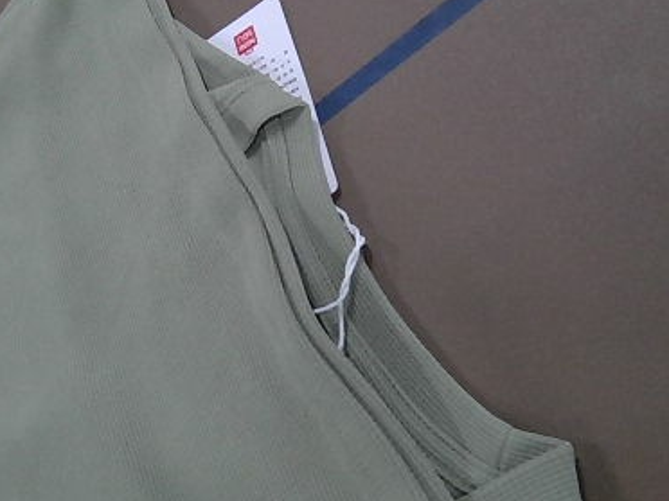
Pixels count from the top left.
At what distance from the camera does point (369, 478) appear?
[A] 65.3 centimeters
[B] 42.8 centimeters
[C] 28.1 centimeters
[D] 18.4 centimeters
[C]
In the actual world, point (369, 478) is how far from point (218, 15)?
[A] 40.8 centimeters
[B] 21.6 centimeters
[B]
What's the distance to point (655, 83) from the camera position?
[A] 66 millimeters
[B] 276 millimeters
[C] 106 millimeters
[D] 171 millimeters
[B]
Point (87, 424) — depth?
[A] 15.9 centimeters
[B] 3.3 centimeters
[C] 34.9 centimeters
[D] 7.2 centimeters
[C]
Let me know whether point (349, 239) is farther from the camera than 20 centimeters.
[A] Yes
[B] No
[A]
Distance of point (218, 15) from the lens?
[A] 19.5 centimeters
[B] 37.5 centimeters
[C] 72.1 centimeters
[B]
